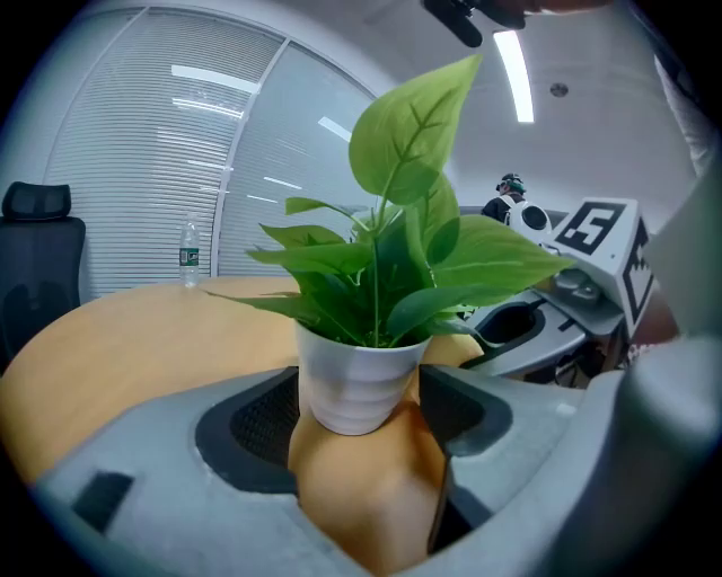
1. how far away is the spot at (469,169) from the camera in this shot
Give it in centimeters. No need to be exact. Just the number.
250
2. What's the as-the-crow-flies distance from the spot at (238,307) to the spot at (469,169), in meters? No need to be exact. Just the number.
3.84
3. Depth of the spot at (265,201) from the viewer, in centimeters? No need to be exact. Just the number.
79
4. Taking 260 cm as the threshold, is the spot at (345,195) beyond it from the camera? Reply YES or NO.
NO
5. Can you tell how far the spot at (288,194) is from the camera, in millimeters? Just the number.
863
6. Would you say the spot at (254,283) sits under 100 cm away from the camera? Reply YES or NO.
YES
